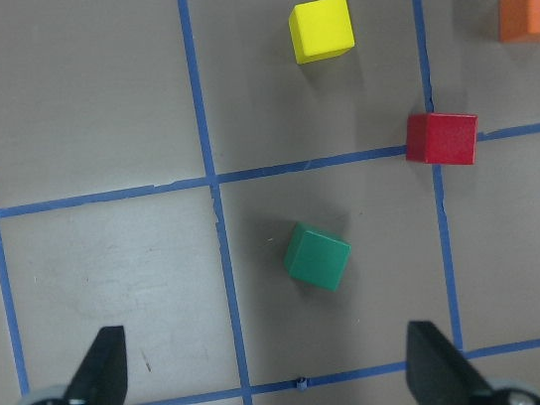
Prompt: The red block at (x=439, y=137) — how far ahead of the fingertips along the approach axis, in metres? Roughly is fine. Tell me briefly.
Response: 0.30 m forward.

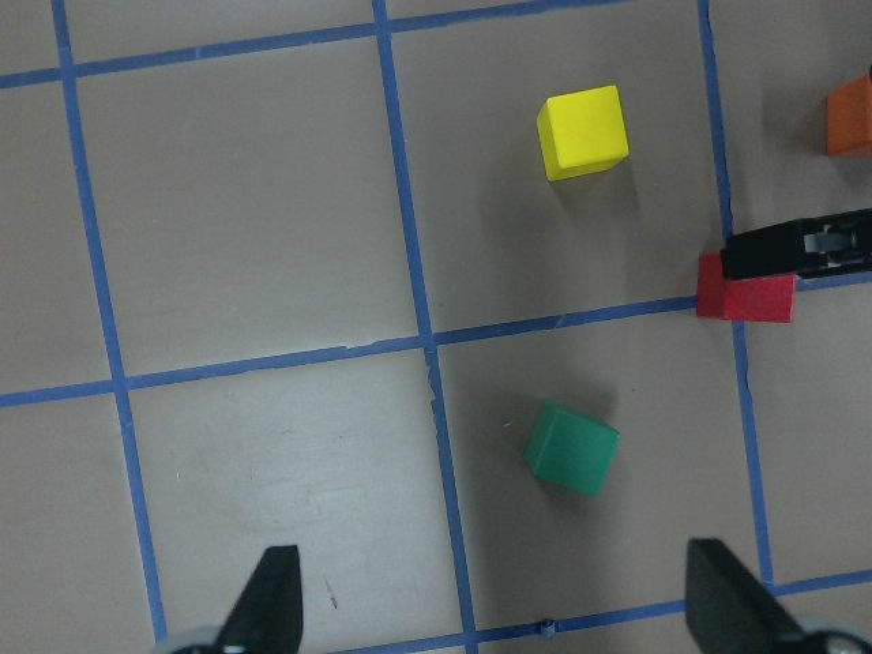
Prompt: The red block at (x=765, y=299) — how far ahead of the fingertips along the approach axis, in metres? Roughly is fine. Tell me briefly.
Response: 0.29 m forward.

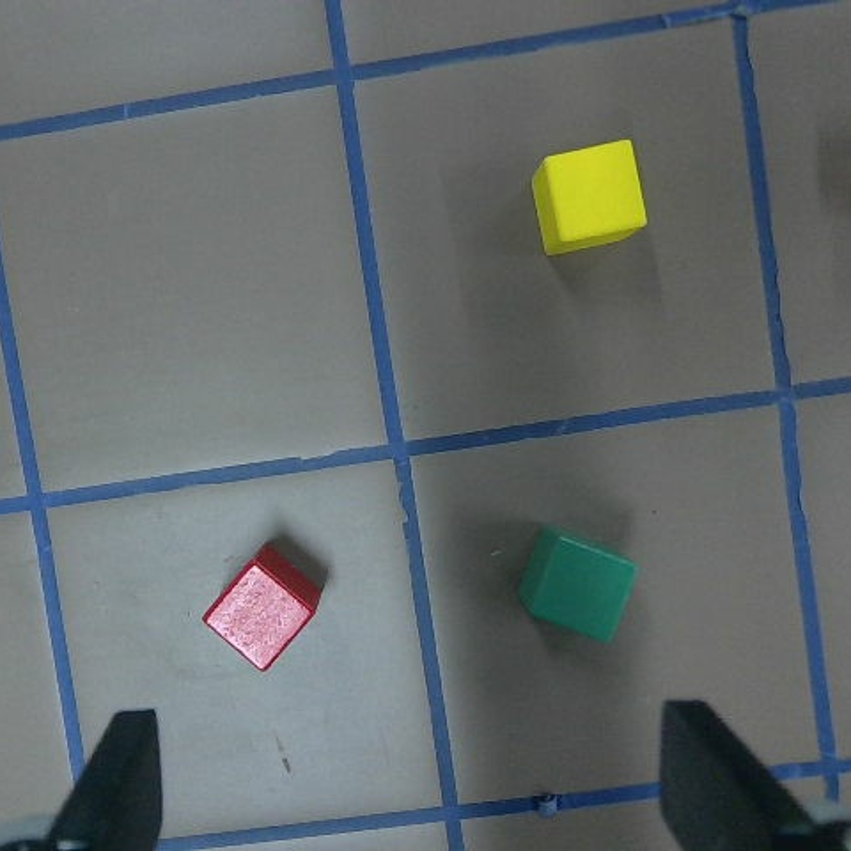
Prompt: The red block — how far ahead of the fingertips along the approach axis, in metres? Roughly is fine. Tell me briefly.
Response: 0.32 m forward.

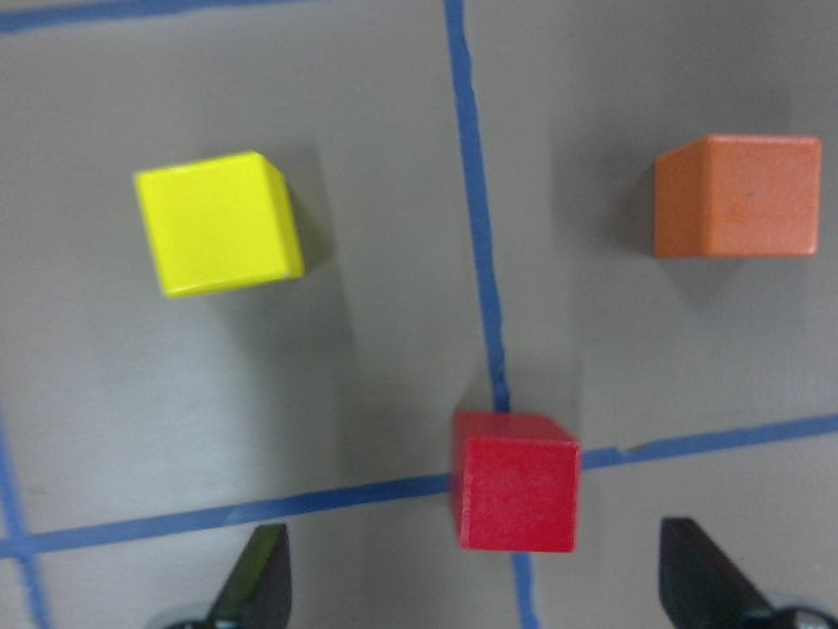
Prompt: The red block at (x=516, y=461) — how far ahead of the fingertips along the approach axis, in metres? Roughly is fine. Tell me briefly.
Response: 0.09 m forward.

